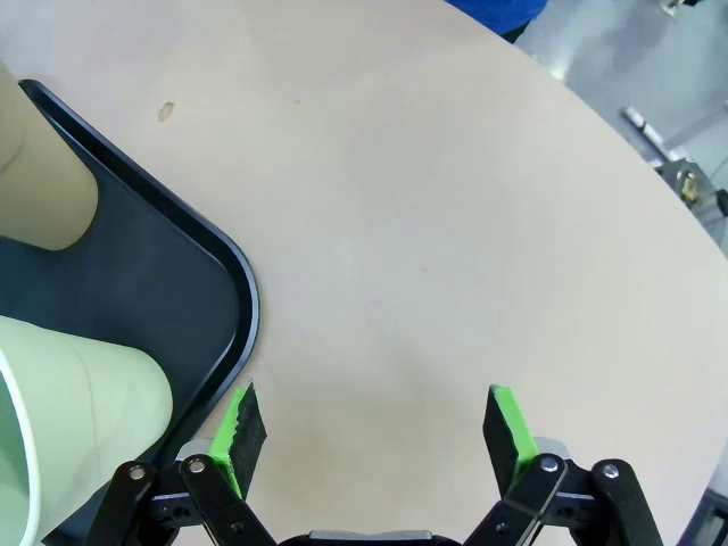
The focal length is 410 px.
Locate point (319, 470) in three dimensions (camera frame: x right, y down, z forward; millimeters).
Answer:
(-29, 115, 234)

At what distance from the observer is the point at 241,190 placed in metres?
0.255

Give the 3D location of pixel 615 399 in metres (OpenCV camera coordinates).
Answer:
(0.191, 0.090, 0.268)

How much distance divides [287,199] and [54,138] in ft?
0.502

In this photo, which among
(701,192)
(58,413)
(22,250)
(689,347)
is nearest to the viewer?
(58,413)

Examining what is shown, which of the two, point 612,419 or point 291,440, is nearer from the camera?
point 291,440

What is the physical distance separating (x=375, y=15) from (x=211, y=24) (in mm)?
136

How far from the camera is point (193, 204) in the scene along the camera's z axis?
0.249m

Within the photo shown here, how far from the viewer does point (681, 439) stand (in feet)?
0.896

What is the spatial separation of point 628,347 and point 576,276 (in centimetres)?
7.5

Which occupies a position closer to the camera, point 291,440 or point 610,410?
point 291,440

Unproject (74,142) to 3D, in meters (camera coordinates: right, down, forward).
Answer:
(-0.219, -0.105, 0.241)

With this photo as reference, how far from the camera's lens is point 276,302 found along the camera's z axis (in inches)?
9.71

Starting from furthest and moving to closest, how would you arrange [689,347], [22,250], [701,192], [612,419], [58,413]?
[701,192] → [689,347] → [612,419] → [22,250] → [58,413]

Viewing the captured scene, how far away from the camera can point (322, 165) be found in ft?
0.867

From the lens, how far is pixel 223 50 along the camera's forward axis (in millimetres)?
270

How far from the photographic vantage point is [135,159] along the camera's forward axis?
0.815 ft

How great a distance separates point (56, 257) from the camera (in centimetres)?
22.6

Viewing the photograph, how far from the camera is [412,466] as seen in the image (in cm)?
24.2

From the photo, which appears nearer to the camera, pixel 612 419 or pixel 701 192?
pixel 612 419

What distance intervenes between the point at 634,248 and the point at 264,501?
1.098 ft

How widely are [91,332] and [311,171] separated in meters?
0.180

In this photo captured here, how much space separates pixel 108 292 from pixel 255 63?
0.194m
